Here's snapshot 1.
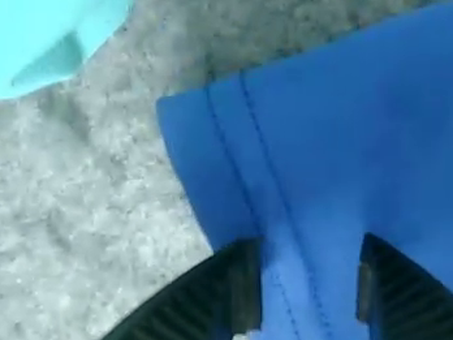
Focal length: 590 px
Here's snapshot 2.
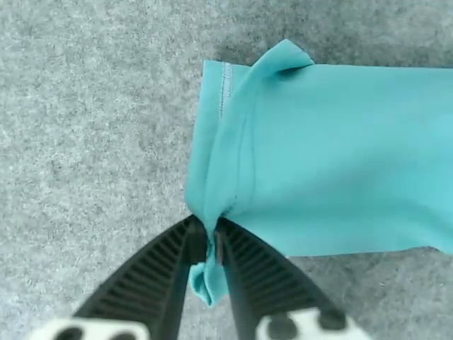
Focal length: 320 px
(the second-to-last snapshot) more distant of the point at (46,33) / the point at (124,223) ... The point at (124,223)
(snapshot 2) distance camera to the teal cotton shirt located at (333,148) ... 18.7 cm
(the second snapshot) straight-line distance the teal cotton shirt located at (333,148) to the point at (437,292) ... 16.0 cm
